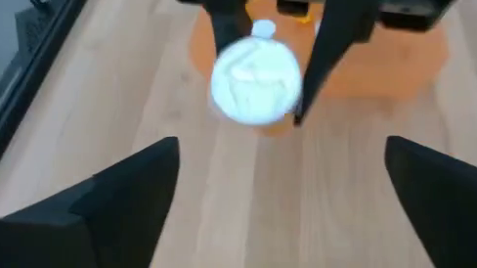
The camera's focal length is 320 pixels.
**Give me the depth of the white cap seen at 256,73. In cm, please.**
The camera is 15.3 centimetres from the white cap seen at 256,73.

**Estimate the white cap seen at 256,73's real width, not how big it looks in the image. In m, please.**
I'd put it at 0.043 metres.

